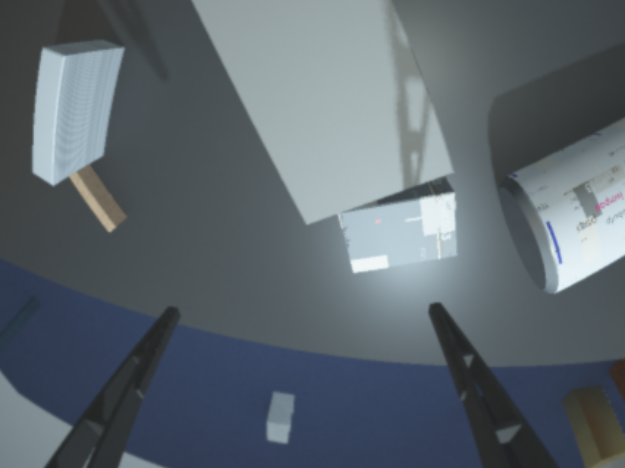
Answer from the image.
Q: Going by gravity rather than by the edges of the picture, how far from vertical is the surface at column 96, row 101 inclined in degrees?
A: 0
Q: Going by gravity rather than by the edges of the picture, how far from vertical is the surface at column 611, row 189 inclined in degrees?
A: 47
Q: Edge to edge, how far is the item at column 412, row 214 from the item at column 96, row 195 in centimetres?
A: 14.9
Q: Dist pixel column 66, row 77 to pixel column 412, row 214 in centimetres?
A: 18.8
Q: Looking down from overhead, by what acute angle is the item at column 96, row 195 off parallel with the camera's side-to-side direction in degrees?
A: 58
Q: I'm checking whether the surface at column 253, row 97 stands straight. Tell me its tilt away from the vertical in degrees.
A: 90
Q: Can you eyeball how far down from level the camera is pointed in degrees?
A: 58
